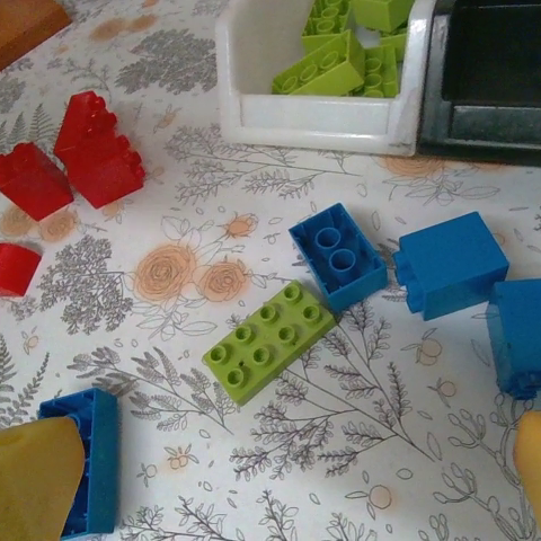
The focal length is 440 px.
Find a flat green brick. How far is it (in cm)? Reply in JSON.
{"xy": [267, 340], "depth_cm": 22.0}
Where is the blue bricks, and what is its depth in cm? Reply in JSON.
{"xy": [453, 265], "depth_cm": 19.3}
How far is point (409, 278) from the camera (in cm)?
20.3
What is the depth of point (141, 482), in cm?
20.9
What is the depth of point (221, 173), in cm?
30.3
